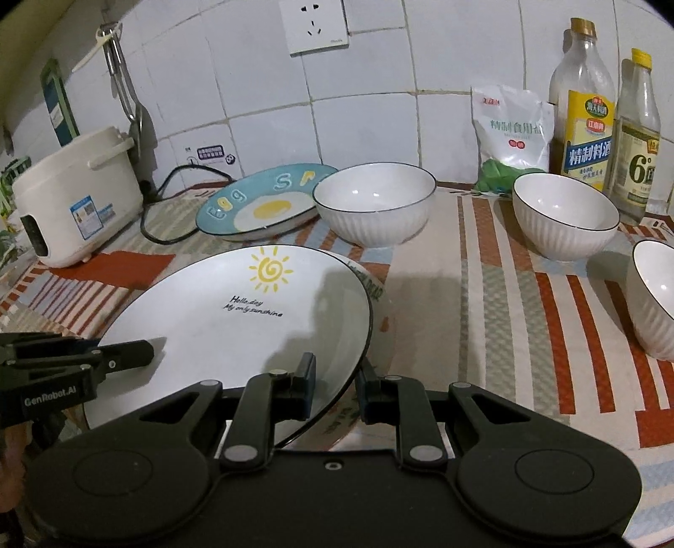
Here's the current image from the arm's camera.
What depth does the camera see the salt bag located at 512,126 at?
31.5 centimetres or so.
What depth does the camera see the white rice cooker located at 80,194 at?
38.4 centimetres or so.
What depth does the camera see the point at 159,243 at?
41.7 centimetres or so.
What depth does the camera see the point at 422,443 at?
6.0 centimetres or so.
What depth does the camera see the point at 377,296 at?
18.1 centimetres or so.
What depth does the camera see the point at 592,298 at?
21.0 centimetres or so.
